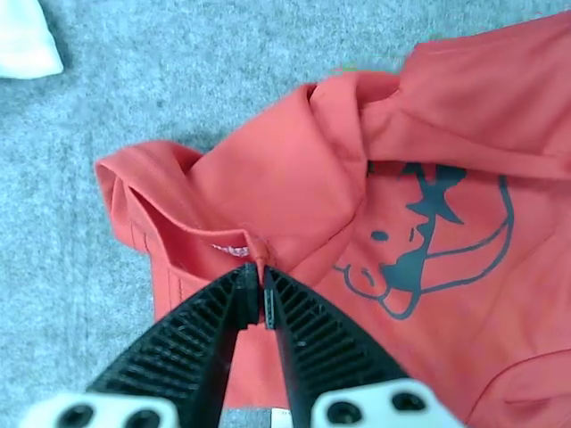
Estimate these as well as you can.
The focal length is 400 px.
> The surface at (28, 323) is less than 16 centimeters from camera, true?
no
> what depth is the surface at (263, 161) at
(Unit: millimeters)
183
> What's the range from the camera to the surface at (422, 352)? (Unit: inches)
8.9
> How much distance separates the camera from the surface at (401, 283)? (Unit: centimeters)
22.7
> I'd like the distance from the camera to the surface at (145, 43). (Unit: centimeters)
22.9
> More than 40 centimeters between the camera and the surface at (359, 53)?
no
